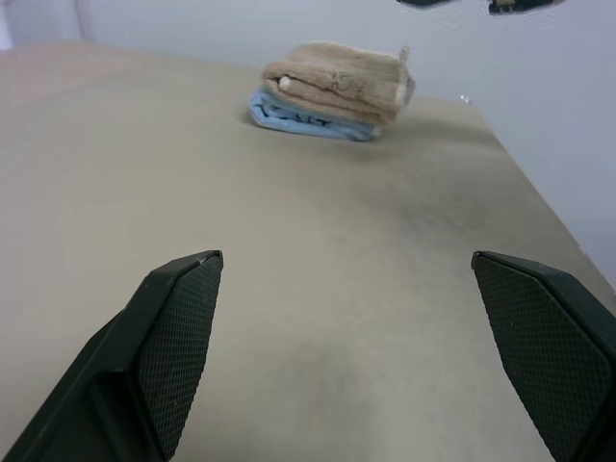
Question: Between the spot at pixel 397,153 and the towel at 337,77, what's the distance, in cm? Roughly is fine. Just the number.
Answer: 11

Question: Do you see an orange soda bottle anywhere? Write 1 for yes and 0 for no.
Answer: 0

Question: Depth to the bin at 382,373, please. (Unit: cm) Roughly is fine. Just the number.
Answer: not in view

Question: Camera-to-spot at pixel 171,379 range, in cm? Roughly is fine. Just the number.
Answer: 7

